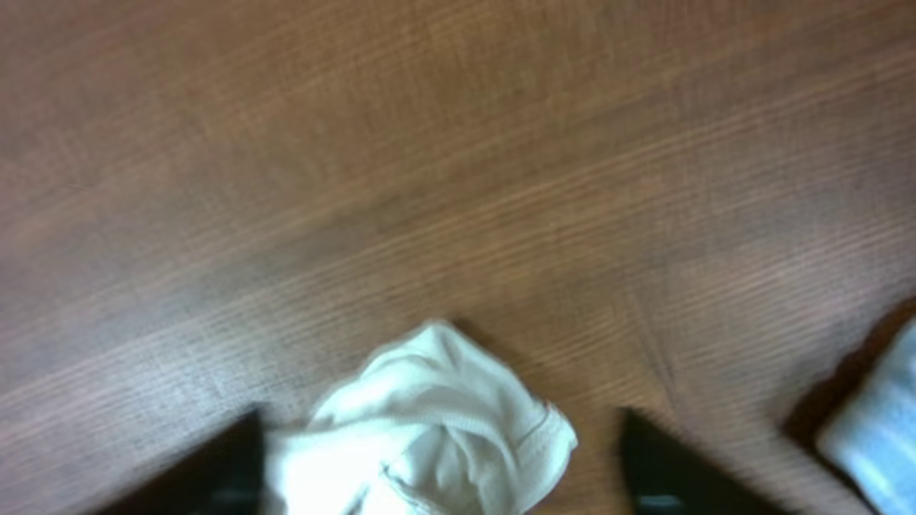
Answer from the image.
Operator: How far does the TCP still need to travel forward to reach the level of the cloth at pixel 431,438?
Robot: The cloth at pixel 431,438: 0.04 m.
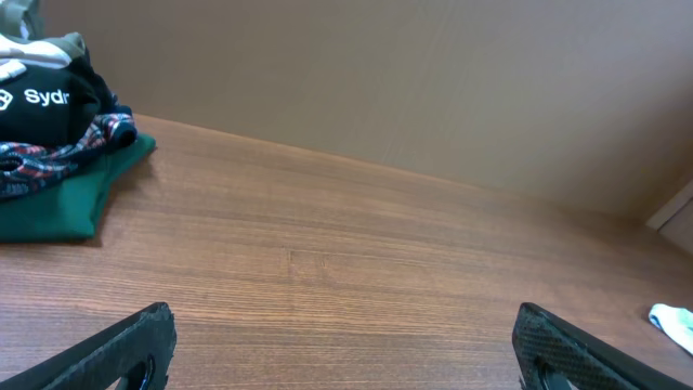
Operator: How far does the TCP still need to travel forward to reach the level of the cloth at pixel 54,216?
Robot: The cloth at pixel 54,216: 0.18 m.
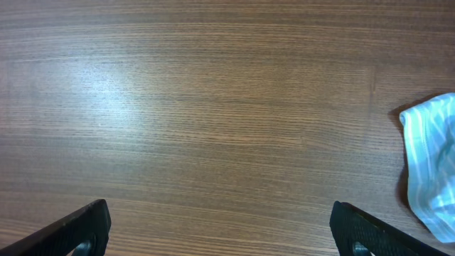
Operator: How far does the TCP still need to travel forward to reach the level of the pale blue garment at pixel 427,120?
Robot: The pale blue garment at pixel 427,120: 0.16 m.
